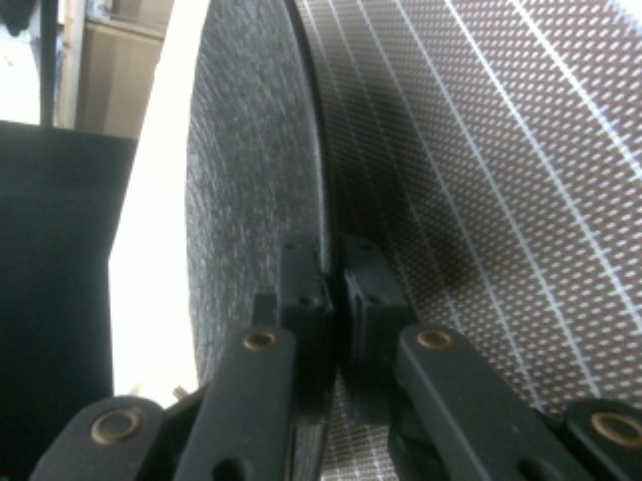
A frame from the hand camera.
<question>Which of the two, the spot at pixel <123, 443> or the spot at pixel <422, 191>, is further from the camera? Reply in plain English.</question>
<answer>Comparing how far the spot at pixel <123, 443> and the spot at pixel <422, 191> are from the camera, the farther is the spot at pixel <422, 191>.</answer>
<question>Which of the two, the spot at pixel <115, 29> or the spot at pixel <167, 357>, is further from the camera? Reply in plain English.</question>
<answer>Comparing how far the spot at pixel <115, 29> and the spot at pixel <167, 357> are from the camera, the farther is the spot at pixel <115, 29>.</answer>
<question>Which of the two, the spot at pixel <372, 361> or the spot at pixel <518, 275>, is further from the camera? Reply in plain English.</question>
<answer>Comparing how far the spot at pixel <372, 361> and the spot at pixel <518, 275> are from the camera, the farther is the spot at pixel <518, 275>.</answer>
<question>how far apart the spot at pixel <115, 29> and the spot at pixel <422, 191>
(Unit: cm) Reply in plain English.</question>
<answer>The actual distance between the spot at pixel <115, 29> and the spot at pixel <422, 191> is close to 198.8 centimetres.</answer>
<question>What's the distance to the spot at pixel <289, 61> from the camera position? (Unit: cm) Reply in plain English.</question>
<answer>The z-distance from the camera to the spot at pixel <289, 61> is 11.5 centimetres.</answer>
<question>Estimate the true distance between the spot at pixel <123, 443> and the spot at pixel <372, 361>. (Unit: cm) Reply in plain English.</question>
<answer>Measured in 3D, the distance from the spot at pixel <123, 443> to the spot at pixel <372, 361> is 4.2 centimetres.</answer>
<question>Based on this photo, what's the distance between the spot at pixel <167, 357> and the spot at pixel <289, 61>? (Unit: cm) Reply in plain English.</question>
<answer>distance from the spot at pixel <167, 357> to the spot at pixel <289, 61> is roughly 35.6 centimetres</answer>
